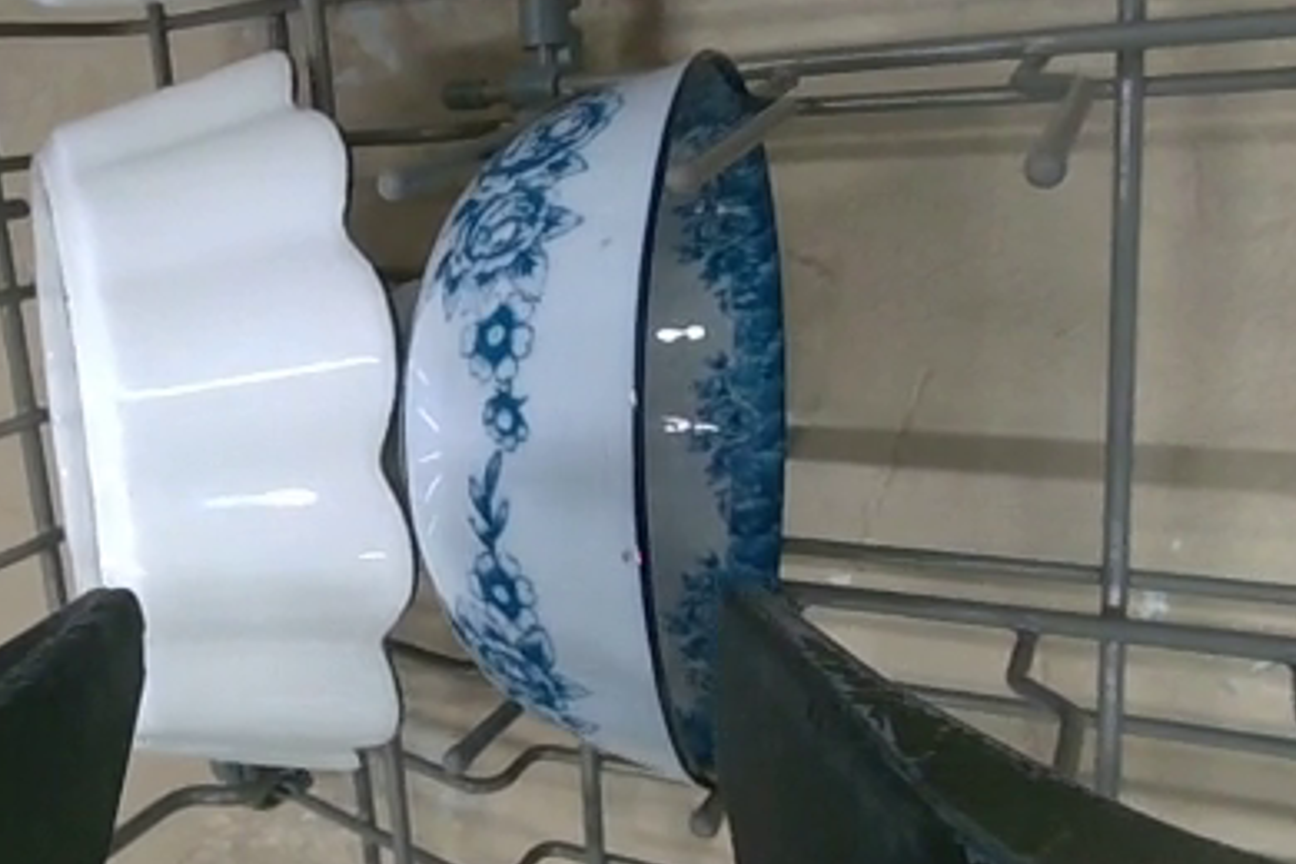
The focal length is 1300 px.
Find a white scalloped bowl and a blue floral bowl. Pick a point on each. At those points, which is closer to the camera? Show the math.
White scalloped bowl: pixel (230, 423), depth ≈ 19.6 cm
Blue floral bowl: pixel (579, 423), depth ≈ 16.3 cm
Comparison: 16.3 < 19.6
Answer: blue floral bowl
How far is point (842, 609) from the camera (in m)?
0.292
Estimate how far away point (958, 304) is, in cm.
26.7
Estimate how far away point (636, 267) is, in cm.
16.1
